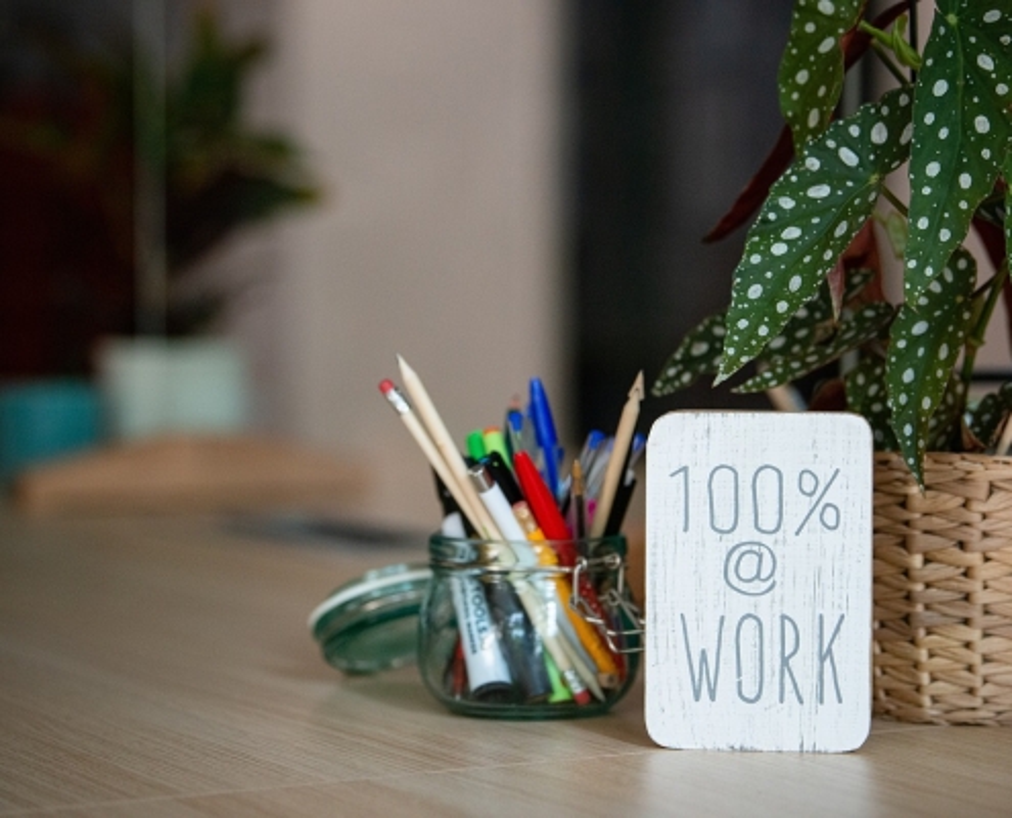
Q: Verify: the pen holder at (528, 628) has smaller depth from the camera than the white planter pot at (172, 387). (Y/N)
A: Y
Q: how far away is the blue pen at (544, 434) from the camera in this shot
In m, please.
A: approximately 1.128 meters
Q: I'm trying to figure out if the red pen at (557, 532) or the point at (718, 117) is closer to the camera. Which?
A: the red pen at (557, 532)
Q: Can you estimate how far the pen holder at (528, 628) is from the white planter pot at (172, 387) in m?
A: approximately 1.609 meters
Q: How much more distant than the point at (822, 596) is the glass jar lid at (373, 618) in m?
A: approximately 0.158 meters
